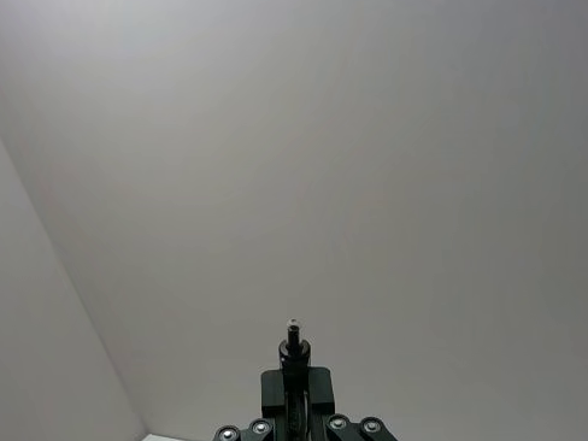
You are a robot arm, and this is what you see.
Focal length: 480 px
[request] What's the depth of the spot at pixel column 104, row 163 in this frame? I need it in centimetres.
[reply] 68.2
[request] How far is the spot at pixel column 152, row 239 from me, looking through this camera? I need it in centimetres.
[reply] 68.7
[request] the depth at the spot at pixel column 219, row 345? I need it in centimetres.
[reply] 69.4
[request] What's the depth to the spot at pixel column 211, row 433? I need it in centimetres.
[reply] 79.7
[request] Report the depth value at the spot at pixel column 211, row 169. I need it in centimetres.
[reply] 57.6
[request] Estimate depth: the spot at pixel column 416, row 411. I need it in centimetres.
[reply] 54.4
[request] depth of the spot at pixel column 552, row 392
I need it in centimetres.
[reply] 44.5
